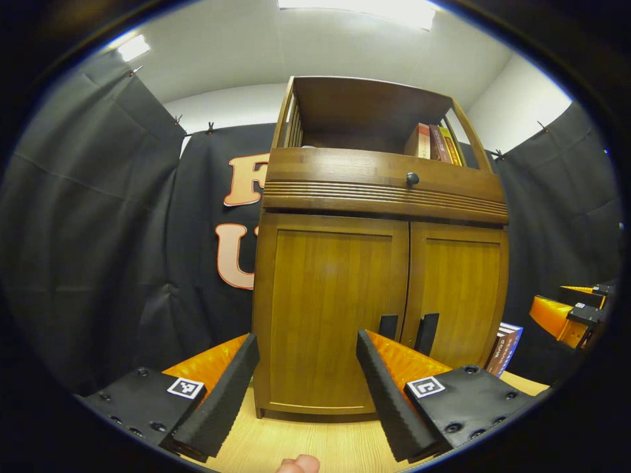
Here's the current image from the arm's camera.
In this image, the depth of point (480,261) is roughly 97mm.
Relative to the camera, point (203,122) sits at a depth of 287mm.
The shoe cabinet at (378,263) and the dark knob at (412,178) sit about 52mm from each other.
